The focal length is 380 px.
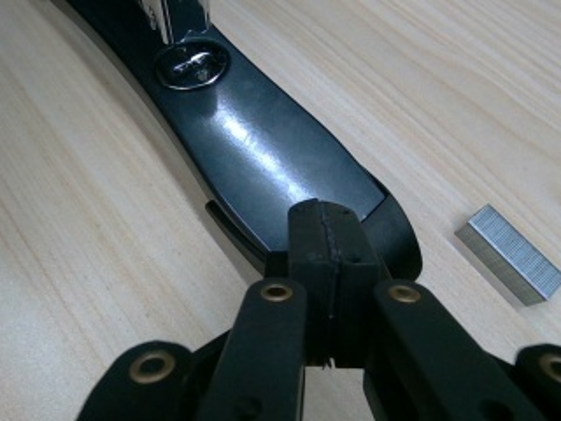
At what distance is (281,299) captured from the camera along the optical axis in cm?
6.8

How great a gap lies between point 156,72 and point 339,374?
119mm

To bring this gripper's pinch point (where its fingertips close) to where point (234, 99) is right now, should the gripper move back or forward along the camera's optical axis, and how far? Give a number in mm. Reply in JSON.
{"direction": "forward", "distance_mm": 23}

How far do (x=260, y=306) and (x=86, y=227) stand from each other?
8.7 centimetres

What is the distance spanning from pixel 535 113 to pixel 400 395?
15.8cm

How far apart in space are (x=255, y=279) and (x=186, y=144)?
0.165ft

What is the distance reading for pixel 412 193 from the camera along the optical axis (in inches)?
5.64

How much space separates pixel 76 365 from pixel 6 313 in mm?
28

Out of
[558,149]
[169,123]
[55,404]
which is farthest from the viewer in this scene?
[558,149]

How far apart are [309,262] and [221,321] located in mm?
55

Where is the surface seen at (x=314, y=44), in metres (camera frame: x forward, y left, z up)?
(0.173, -0.016, 0.075)

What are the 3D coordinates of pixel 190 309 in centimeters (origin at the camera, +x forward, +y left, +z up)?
(11.9, 2.8, -3.1)

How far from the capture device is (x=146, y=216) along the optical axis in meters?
0.131

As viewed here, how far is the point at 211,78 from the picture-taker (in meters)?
0.138

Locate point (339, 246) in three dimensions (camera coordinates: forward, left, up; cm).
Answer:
(8.0, -1.2, -0.8)

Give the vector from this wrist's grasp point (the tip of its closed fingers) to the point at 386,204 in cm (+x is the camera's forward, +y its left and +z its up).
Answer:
(1.1, -2.4, 0.8)

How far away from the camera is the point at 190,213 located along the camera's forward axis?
132mm

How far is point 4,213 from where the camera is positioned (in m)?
0.127

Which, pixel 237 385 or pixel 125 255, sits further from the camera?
pixel 125 255

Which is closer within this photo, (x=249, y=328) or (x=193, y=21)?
(x=249, y=328)

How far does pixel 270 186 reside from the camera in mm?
123

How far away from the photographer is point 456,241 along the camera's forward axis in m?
0.136

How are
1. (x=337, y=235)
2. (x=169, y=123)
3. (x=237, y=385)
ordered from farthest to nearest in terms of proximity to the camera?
(x=169, y=123) > (x=337, y=235) > (x=237, y=385)

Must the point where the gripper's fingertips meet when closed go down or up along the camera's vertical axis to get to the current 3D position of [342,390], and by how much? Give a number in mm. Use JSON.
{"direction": "down", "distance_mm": 47}

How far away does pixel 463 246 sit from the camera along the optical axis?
0.136 metres

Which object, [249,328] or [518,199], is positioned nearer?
[249,328]

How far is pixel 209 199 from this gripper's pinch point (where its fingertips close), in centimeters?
4.0
